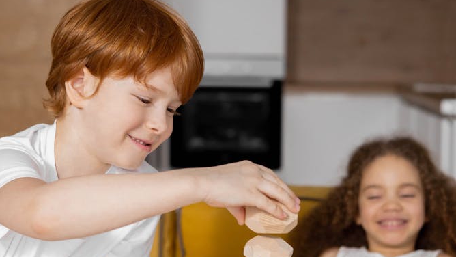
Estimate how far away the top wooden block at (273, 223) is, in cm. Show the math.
Opposite edges: (244, 219), (295, 226)
Real span ~ 4.5 cm
Span in the image = sqrt((295 - 244)**2 + (226 - 219)**2) = 51 px
Focal length ~ 880 px
Depth = focal length * real span / span in the image = 880 * 4.5 / 51 = 77.6 cm
